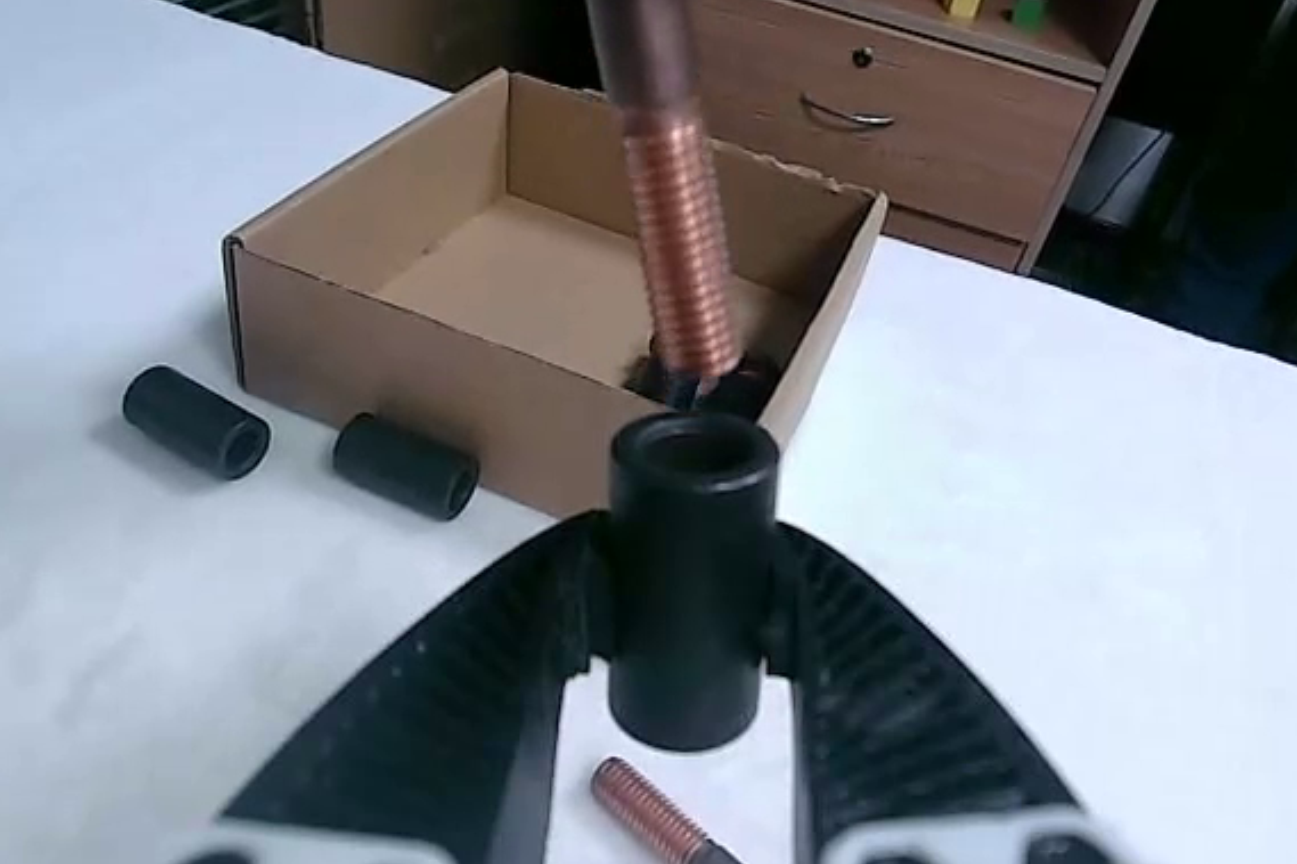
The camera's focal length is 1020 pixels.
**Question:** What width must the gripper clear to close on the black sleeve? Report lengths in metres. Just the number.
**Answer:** 0.020

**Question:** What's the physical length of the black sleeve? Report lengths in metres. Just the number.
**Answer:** 0.045

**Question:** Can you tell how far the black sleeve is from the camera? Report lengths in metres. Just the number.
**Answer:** 0.123

